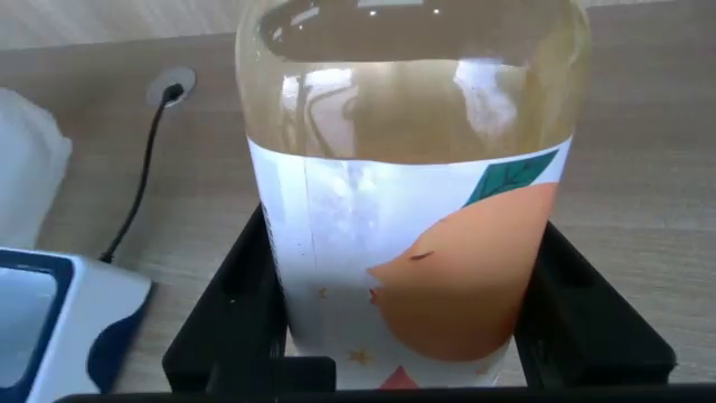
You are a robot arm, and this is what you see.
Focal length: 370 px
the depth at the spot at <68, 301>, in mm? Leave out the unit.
250
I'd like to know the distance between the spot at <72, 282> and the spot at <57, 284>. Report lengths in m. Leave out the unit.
0.018
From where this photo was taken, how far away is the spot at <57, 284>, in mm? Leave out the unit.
263
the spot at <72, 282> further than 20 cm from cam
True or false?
true
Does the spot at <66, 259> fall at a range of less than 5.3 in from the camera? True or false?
false
